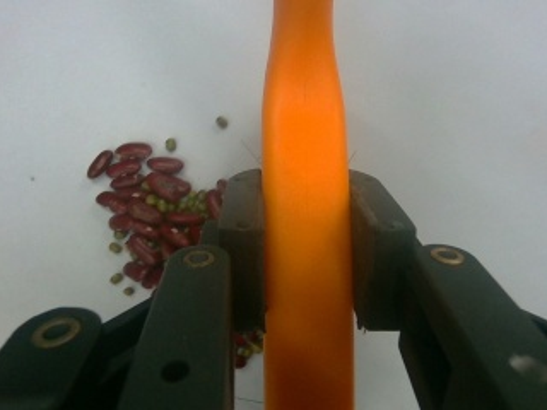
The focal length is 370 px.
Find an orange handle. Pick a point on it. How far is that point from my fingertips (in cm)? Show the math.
Where the fingertips would meet: at (302, 233), depth ≈ 11.2 cm
Orange handle: at (310, 318), depth ≈ 8.1 cm
Forward = object depth − fingertip depth = 8.1 − 11.2 = -3.1 cm
Right of the fingertips ≈ -0.1 cm
Down from the fingertips ≈ 1.6 cm
Straight-line distance = √(forward² + right² + down²) = √((-3.1)² + (-0.1)² + 1.6²) = 3.5 cm
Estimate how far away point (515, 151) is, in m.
0.17
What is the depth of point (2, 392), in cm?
4.8
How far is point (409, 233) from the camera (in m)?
0.07
